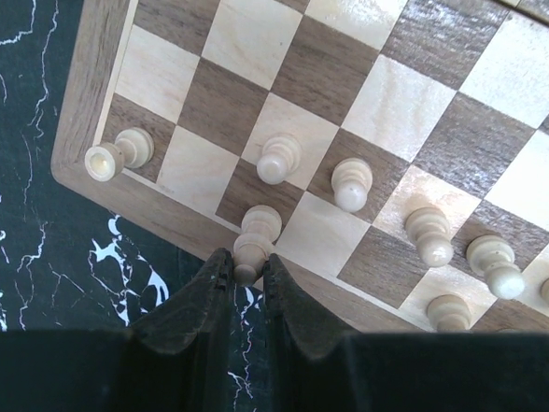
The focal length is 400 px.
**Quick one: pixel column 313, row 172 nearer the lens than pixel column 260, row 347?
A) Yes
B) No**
A

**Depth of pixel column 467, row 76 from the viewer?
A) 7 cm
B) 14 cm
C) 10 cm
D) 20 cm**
B

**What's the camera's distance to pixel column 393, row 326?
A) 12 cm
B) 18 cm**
B

